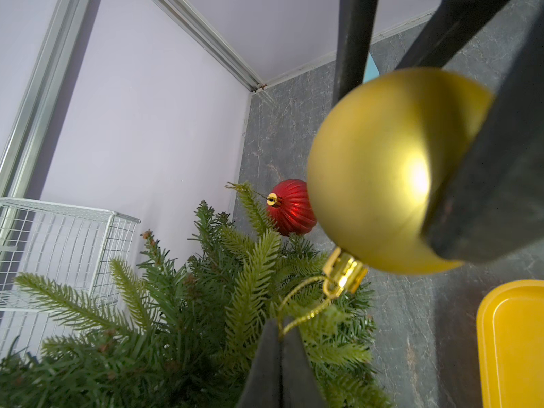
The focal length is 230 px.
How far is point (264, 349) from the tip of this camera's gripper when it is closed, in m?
0.02

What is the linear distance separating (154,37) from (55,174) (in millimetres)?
328

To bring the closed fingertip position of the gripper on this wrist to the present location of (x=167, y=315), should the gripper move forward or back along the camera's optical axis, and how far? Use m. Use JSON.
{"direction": "forward", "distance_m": 0.074}

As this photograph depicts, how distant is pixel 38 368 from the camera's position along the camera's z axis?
0.12 meters

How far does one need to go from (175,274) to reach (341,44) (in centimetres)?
17.1

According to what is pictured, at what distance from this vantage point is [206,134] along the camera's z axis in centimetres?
58.9

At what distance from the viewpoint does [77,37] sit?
0.37 m

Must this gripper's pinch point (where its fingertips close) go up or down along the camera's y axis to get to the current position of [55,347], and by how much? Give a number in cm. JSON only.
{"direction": "down", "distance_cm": 2.8}

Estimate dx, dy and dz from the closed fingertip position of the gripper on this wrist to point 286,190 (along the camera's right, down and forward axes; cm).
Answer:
(1.3, -6.2, 12.9)

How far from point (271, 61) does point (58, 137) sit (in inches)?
19.21

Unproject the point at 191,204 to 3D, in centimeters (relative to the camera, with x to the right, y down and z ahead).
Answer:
(-19.3, 0.2, 55.7)

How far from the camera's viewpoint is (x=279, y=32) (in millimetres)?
527

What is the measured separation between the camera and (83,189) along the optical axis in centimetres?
39.4

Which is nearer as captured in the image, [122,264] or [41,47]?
[122,264]

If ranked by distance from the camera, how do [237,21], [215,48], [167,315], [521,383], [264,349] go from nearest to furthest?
[264,349] < [167,315] < [521,383] < [237,21] < [215,48]

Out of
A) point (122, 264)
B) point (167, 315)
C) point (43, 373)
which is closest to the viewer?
point (43, 373)

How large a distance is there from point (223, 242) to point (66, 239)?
315 millimetres

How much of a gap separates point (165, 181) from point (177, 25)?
34.3 cm

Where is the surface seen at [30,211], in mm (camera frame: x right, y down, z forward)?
(-341, 9, 329)

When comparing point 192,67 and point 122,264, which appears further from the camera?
point 192,67

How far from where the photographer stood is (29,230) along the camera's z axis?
33.8 cm

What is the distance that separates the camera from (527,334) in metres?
0.26

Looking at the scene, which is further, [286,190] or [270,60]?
[270,60]

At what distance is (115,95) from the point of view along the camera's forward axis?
43.4cm

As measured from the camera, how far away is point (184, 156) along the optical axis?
0.54 m

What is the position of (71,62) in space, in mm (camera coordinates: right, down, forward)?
(-324, -215, 374)

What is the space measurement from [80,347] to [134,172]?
0.39 m
